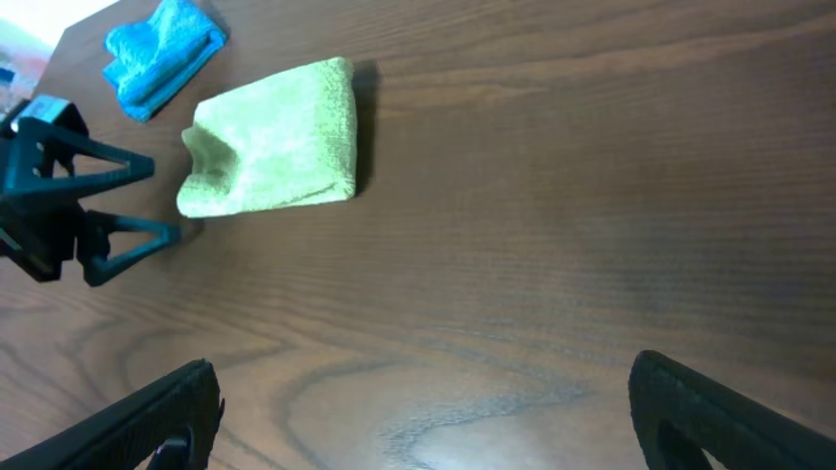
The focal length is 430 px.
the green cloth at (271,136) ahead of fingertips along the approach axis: 252 mm
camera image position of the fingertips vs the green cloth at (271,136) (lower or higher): lower
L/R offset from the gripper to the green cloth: left 111 mm
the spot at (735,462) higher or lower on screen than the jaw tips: lower
